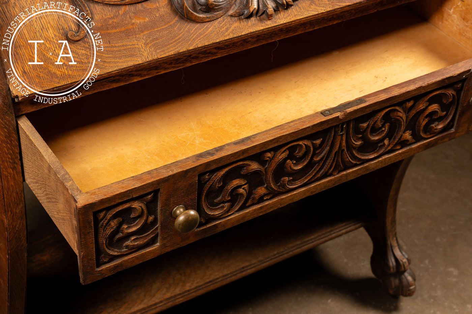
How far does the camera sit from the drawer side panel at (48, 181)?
1.19 meters.

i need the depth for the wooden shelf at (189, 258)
1.64 meters.

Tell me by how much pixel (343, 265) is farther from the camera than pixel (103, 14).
0.69 meters.

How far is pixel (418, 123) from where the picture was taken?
1.41 meters.

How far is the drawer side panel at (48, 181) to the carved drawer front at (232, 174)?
0.27 meters.

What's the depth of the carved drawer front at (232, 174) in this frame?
1.27 meters.

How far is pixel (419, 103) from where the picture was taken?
1.38 meters.

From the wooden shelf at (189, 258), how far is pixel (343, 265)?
0.45 meters.

